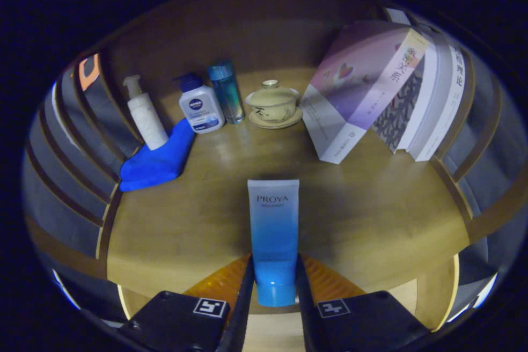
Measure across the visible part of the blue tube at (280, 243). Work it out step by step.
Physical size ≈ 3.4 cm
Opposite edges: (251, 243), (298, 243)
Size in the image = 298 - 251 = 47 px
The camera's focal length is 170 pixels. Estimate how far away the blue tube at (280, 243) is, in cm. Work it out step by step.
Distance = focal length × physical size / size in the image = 170 × 3.4 / 47 = 12.3 cm
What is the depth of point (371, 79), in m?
0.11
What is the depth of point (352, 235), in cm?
15.0
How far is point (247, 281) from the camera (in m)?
0.10
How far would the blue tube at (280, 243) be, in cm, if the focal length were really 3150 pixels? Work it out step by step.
Distance = focal length × physical size / size in the image = 3150 × 3.4 / 47 = 227.9 cm
